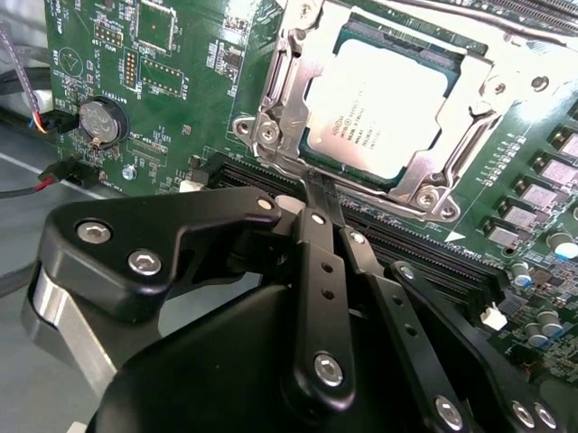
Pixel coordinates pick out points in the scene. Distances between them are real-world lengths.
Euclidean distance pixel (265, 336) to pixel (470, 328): 6 cm
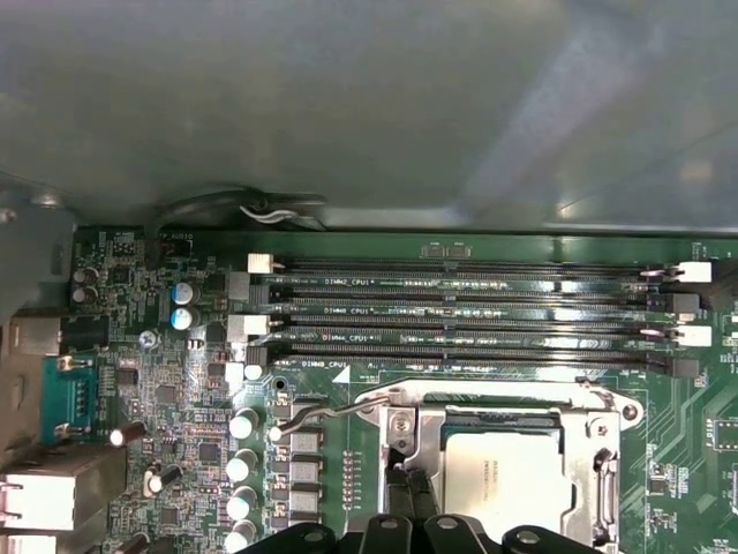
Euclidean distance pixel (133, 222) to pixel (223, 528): 12 cm
